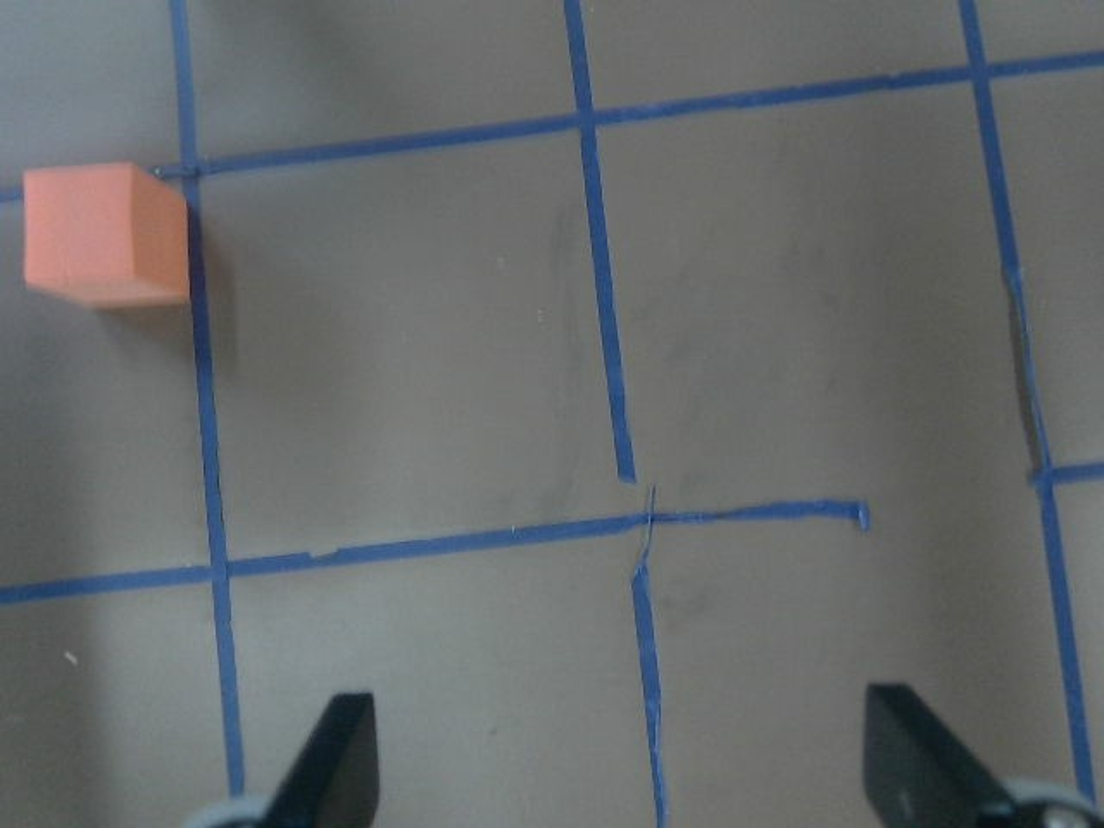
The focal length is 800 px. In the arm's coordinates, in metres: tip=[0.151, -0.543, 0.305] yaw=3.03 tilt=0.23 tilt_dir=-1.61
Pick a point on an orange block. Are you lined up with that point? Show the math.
Orange block: at (106, 223)
Where the gripper would land: (593, 582)
Offset right in the picture ≈ -0.252 m
Offset up in the picture ≈ 0.197 m
Picture right, in the arm's axes = (cos(yaw), sin(yaw)) = (cos(3.03), sin(3.03)) = (-0.994, 0.111)
Picture up, in the arm's axes = (-sin(yaw), cos(yaw)) = (-0.111, -0.994)
Move = offset right · picture right + offset up · picture up = -0.252 · (-0.994, 0.111) + 0.197 · (-0.111, -0.994) = (0.229, -0.224) m
Goal = tip + move = (0.151, -0.543) + (0.229, -0.224) = (0.380, -0.767) m
Length of the move = √(0.229² + (-0.224)²) = 0.320 m
Lined up (within 0.02 m)? 0.320 ≥ 0.02, so no
